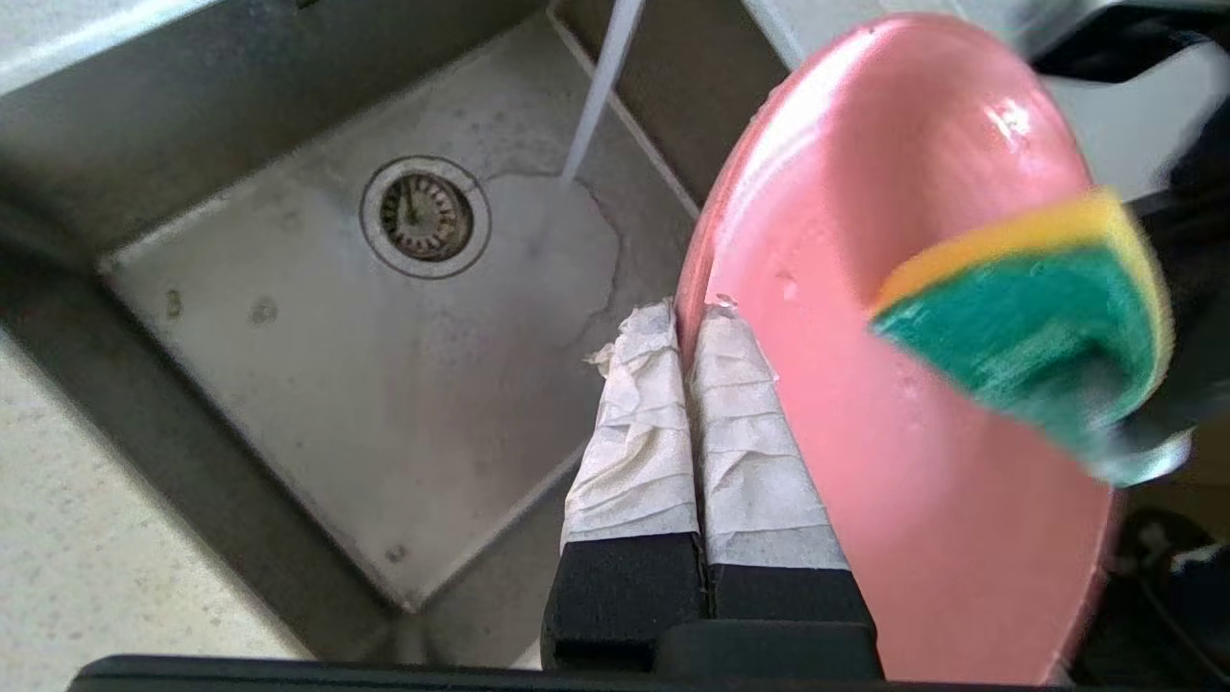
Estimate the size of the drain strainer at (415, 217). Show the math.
Actual size ≈ 11.7 cm
Edges: (361, 217), (489, 217)
Size in pixels = 489 - 361 = 128 px
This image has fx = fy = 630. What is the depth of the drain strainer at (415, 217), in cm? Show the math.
Depth = focal length * actual size / size in pixels = 630 * 11.7 / 128 = 57.6 cm
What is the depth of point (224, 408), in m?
0.514
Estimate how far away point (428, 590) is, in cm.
54.2
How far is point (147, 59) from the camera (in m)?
0.361
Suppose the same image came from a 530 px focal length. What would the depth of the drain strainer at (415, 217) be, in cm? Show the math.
Depth = focal length * actual size / size in pixels = 530 * 11.7 / 128 = 48.4 cm
